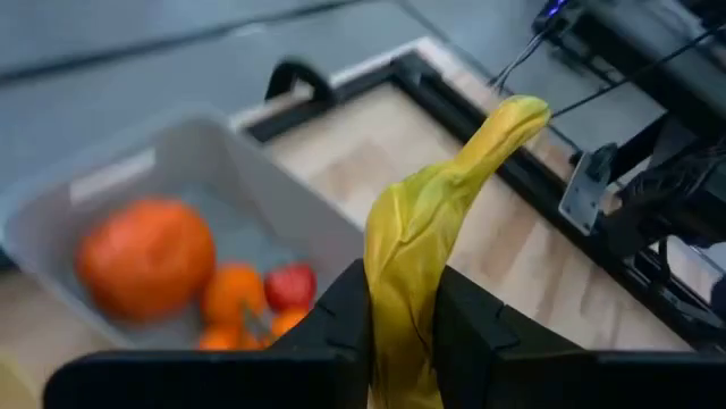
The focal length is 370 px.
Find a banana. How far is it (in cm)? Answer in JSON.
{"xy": [437, 240], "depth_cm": 8.3}
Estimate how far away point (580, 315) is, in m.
0.41
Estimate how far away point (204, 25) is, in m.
1.79
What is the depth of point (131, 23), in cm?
161.3
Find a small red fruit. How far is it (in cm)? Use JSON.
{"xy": [292, 285], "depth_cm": 26.9}
